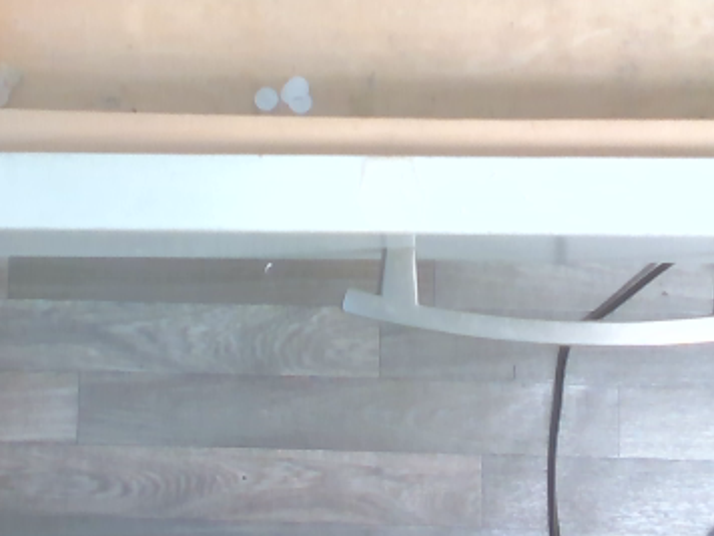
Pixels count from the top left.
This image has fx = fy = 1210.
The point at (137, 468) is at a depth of 45.1 inches.
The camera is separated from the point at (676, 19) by 15.8 inches.
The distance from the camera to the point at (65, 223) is 11.0 inches.
